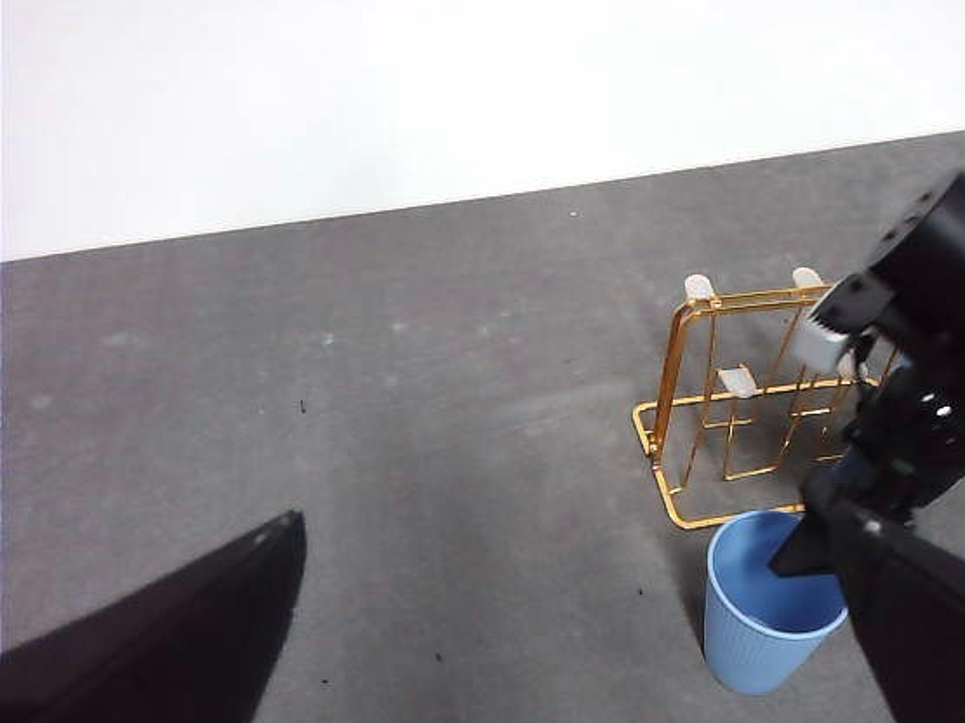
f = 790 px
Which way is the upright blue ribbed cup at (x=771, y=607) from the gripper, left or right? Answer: right
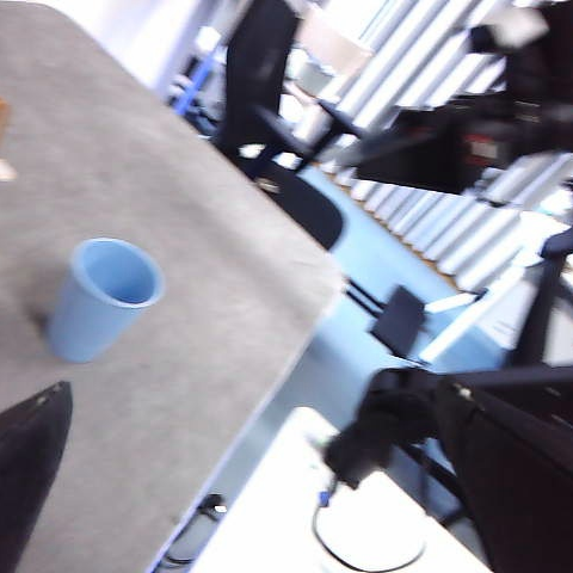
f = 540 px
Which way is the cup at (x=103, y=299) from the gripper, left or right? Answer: left
